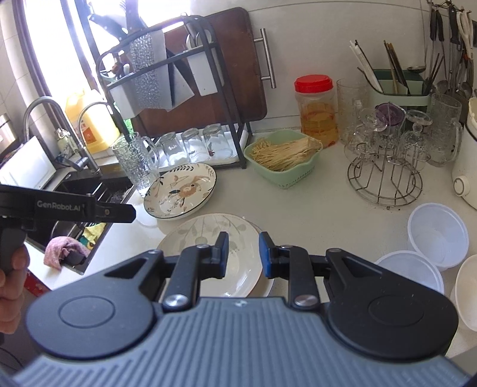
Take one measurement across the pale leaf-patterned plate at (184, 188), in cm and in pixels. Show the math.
Physical span ≈ 18.0 cm
Edge pixels: (146, 211), (215, 172)
Apparent span = √((215 − 146)² + (211 − 172)²) = 79 px
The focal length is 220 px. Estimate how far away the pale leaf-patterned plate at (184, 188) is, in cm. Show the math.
Depth = focal length × physical span ÷ apparent span = 220 × 18.0 ÷ 79 = 50.1 cm
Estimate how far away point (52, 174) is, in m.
0.89
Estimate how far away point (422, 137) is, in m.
0.31
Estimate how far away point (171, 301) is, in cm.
5.4
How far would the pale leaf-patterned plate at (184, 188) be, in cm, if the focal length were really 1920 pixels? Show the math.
Depth = focal length × physical span ÷ apparent span = 1920 × 18.0 ÷ 79 = 437.5 cm
